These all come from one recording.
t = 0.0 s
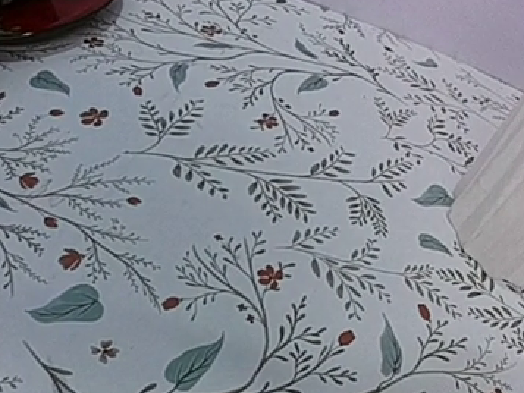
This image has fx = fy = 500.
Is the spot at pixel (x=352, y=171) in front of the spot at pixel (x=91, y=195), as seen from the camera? No
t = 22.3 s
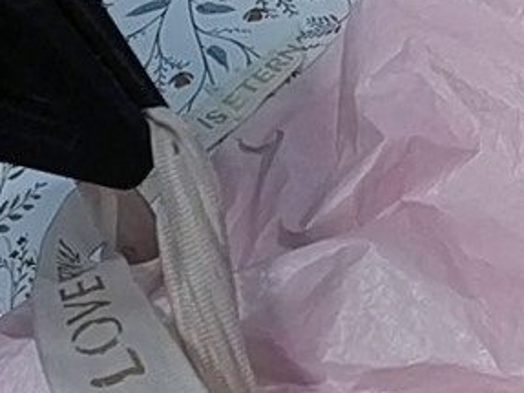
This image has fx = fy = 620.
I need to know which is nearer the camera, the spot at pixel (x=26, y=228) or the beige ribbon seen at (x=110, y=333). beige ribbon seen at (x=110, y=333)
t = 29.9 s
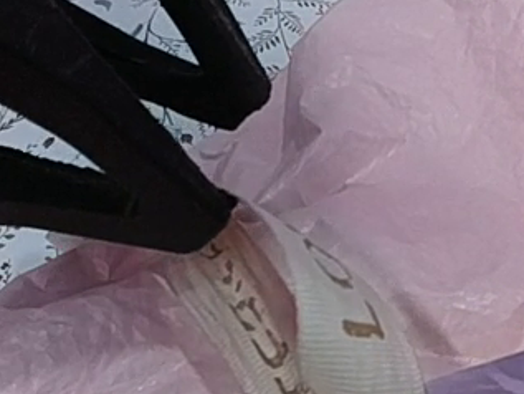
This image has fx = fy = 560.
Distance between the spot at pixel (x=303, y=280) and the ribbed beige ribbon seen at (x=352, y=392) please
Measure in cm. 2.0
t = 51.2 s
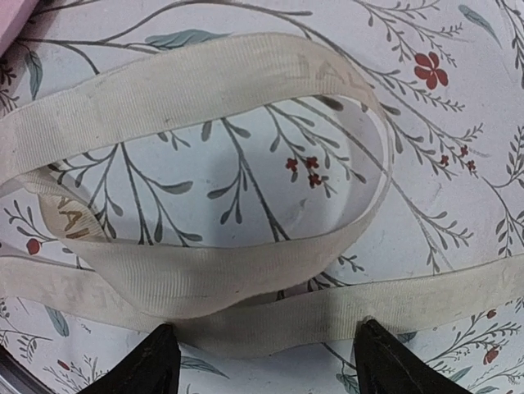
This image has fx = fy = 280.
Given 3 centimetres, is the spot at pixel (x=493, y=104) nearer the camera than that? No
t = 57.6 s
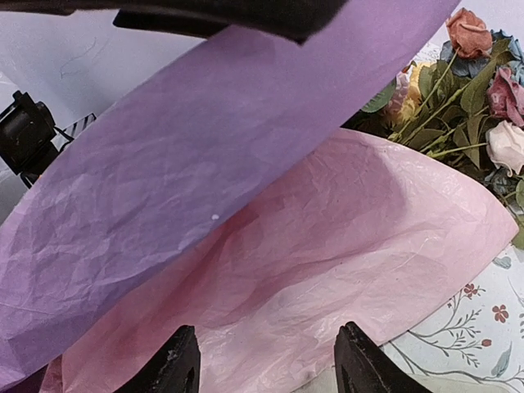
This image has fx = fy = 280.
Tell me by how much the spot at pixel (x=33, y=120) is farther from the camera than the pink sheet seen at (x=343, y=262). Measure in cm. 9.6
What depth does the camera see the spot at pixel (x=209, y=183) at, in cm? 8.0
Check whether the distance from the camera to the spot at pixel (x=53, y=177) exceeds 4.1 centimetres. Yes
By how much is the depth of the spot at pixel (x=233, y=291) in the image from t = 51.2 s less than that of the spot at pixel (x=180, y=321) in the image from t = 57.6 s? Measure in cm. 6.9
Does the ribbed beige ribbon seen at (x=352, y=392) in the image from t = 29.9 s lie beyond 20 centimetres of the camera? No
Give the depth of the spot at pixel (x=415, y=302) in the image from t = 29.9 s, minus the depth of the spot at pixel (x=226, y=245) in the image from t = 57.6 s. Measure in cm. -6.9
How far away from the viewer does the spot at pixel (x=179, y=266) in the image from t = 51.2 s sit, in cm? 8.8
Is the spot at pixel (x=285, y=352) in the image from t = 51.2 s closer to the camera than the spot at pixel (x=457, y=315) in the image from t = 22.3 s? Yes
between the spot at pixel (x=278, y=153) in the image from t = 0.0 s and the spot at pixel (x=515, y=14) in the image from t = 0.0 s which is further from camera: spot at pixel (x=515, y=14) in the image from t = 0.0 s
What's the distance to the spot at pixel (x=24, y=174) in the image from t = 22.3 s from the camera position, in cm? 27.6
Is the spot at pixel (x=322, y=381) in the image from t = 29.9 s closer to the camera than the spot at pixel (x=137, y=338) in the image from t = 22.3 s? Yes
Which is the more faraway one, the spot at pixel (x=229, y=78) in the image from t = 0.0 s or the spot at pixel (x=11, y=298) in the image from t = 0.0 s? spot at pixel (x=229, y=78) in the image from t = 0.0 s
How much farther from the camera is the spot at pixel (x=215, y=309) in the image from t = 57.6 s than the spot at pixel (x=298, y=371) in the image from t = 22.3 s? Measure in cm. 3.3
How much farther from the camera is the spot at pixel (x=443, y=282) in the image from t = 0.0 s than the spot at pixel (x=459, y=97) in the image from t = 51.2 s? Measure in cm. 18.7
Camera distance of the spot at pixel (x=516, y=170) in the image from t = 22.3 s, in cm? 13.5
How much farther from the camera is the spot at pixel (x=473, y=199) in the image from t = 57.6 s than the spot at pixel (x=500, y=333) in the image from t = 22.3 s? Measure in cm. 5.2
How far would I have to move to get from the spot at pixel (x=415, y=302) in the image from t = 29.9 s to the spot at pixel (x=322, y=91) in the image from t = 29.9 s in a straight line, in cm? 8.6
